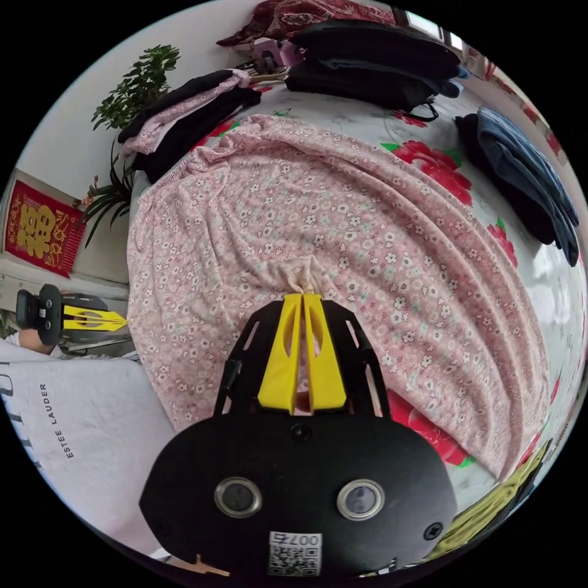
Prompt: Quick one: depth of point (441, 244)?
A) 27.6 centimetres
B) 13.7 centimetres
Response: B

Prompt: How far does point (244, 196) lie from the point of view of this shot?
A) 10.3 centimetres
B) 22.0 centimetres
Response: B

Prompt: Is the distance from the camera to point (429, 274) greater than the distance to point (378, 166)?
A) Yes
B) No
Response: B

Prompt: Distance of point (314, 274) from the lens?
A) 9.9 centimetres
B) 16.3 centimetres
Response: B

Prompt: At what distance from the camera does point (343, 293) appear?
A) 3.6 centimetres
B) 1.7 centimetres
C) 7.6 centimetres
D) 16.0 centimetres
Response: D

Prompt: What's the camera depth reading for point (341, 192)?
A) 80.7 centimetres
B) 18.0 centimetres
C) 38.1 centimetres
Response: B

